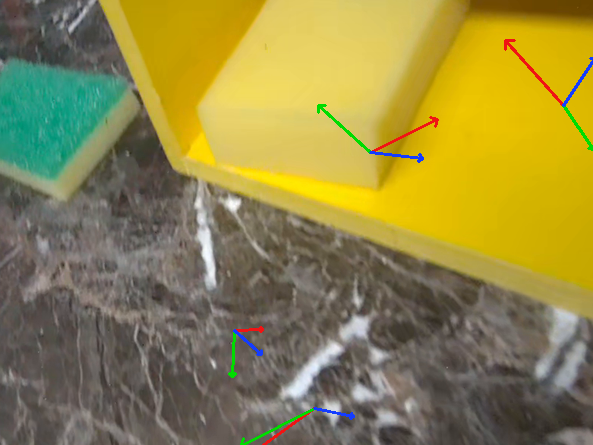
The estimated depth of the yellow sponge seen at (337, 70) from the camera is 208 mm.
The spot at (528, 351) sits 176 mm from the camera.
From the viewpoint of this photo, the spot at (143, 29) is 202 mm away.
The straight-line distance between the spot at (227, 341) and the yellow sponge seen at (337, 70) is 101 mm.
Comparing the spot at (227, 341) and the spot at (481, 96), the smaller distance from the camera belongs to the spot at (227, 341).
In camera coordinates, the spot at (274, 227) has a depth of 223 mm.
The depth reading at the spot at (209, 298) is 205 mm.
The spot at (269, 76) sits 214 mm from the camera.
